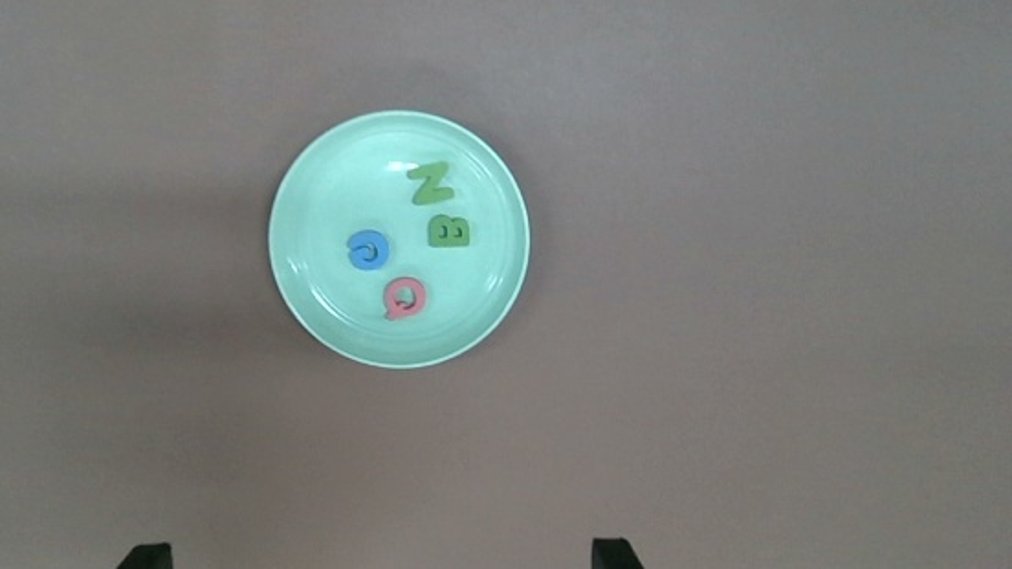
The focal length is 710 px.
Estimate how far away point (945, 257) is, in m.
0.571
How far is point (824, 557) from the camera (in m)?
0.634
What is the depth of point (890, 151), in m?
0.551
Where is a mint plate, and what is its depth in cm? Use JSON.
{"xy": [323, 301], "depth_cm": 56.5}
